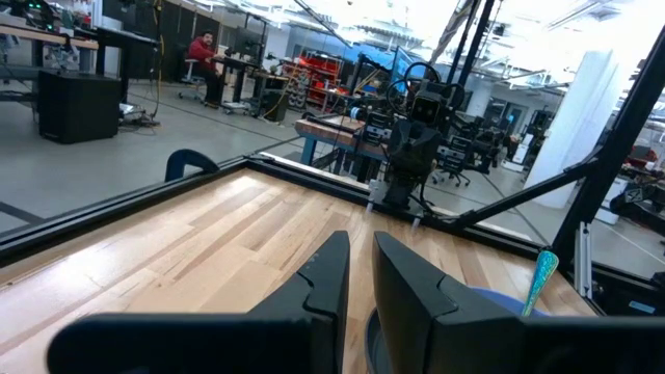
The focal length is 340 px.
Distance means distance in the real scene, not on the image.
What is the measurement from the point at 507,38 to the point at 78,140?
5.64 metres

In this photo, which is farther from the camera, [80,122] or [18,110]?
[18,110]

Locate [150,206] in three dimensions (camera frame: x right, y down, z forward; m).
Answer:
(-0.288, 0.026, 0.522)

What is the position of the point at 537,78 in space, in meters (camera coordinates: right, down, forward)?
(3.055, -1.677, 5.021)

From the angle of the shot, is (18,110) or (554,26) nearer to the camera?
(18,110)

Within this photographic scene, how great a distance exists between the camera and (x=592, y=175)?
0.66 m

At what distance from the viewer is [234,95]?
5711mm

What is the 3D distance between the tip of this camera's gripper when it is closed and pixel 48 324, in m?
0.32

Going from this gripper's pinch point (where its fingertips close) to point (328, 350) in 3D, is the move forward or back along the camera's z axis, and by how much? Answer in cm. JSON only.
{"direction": "back", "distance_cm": 5.1}

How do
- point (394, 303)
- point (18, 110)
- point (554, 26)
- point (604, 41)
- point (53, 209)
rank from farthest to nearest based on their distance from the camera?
point (554, 26), point (604, 41), point (18, 110), point (53, 209), point (394, 303)

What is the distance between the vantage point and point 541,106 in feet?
16.65

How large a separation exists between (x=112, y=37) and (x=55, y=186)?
84.68 inches

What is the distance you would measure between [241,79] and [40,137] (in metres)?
3.07

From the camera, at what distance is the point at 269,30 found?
5.51 m

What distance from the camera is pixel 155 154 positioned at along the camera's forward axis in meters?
3.45

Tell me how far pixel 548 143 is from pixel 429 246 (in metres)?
4.75

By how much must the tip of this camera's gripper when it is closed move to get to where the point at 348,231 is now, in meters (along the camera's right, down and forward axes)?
(0.016, 0.058, 0.518)

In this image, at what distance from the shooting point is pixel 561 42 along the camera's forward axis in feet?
15.81

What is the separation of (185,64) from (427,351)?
6.21 meters

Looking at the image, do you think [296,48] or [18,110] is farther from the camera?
[296,48]

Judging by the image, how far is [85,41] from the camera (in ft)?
10.88

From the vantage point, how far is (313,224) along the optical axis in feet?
2.03

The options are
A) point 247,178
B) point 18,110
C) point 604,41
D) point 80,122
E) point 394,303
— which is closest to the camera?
point 394,303

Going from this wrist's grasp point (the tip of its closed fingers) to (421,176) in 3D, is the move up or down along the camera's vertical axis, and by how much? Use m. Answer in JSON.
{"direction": "up", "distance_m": 0.049}

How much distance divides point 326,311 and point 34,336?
1.105 ft

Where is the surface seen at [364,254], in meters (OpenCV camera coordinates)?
(0.048, 0.106, 0.556)

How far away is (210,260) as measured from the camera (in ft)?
1.42
